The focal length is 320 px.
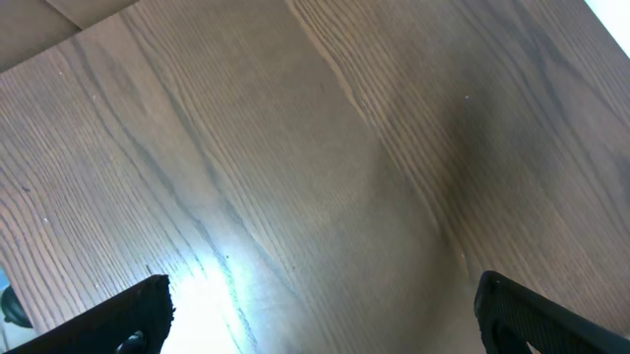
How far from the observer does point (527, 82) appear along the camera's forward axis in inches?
16.31

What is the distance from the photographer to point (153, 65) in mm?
396

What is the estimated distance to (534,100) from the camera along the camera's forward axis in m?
0.41

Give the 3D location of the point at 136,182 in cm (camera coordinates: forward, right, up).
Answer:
(37.8, -21.5, -0.5)

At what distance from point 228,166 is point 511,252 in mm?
358

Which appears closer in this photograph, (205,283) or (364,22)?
(205,283)

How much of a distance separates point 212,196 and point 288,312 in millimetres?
163

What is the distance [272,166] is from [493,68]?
1.032 ft

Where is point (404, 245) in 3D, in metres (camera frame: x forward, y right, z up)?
(0.382, 0.104, -0.081)

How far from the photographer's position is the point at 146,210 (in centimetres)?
37.4

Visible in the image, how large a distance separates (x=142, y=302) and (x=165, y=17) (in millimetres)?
428

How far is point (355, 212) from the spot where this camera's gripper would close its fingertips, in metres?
0.29

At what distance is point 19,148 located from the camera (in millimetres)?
377

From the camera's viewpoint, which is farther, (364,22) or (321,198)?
(364,22)

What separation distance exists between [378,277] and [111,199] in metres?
0.33

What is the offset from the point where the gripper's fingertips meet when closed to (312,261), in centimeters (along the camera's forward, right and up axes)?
(28.0, -0.5, -6.4)

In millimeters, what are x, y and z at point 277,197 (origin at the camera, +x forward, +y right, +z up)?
(383, -48, -23)

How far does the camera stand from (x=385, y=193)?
1.275 feet

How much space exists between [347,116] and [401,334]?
267 mm

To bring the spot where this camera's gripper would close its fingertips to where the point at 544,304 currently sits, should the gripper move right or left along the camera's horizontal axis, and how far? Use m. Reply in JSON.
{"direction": "right", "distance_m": 0.052}

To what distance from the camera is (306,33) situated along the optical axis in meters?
0.41

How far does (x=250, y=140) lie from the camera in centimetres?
39.0

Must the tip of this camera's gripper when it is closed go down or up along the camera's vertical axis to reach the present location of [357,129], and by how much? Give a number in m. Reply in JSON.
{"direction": "up", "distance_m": 0.094}

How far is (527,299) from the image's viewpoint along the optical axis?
7.5 cm
